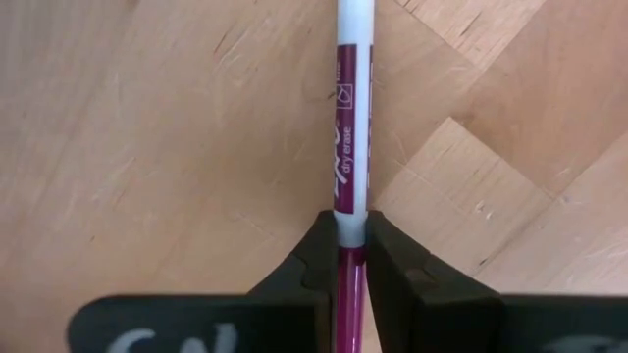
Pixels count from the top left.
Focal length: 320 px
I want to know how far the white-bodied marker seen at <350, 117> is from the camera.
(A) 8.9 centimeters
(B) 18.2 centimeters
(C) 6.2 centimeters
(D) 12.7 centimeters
A
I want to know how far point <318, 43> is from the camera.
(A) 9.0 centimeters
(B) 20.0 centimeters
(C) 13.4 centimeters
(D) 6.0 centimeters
A
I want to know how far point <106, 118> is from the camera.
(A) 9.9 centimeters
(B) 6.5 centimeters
A
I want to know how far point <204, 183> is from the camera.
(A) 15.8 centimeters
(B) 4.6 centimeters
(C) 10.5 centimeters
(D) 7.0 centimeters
C
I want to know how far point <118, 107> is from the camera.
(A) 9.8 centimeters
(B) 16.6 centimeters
A
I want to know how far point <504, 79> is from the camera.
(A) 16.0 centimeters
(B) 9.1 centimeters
B
